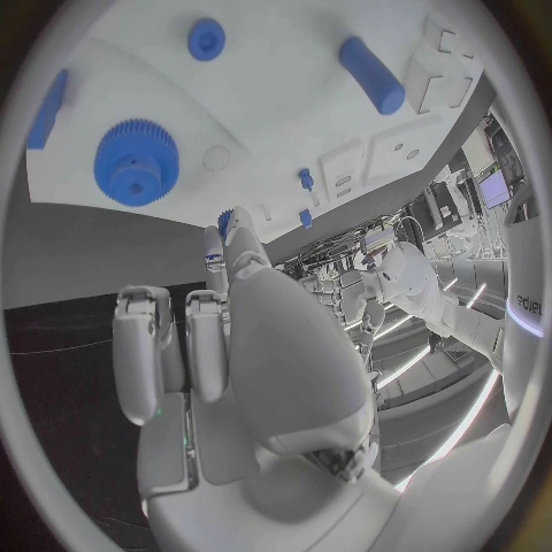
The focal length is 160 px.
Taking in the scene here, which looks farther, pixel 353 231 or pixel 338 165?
pixel 353 231

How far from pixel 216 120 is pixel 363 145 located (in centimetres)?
15.1

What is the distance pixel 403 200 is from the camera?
1.302ft

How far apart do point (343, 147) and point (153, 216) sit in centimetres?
21.1

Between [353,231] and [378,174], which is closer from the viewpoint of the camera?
[378,174]

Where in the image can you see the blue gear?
[136, 160]

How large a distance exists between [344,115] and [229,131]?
0.098m

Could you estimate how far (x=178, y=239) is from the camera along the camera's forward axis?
198 mm

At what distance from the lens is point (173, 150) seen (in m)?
0.077

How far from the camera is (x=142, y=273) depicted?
238mm

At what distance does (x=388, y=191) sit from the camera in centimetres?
29.1

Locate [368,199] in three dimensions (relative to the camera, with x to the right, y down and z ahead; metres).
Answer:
(0.235, -0.149, 0.313)

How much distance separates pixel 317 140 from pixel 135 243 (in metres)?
0.234

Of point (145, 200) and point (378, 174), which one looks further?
point (378, 174)

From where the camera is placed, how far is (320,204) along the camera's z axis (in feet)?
0.852

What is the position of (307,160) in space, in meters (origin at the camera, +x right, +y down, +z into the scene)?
(0.039, -0.099, 0.145)

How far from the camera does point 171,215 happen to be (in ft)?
0.480

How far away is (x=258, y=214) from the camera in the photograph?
22.4 centimetres
